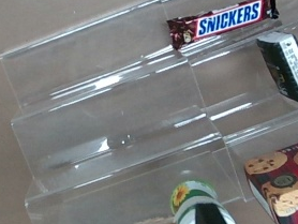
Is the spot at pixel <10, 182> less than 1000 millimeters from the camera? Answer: Yes
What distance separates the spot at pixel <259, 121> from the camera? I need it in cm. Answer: 59.0
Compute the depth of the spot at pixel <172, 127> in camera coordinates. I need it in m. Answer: 0.527
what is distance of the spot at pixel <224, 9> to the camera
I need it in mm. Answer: 507
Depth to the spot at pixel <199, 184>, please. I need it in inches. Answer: 16.8
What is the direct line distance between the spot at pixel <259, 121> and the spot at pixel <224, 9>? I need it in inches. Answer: 6.6
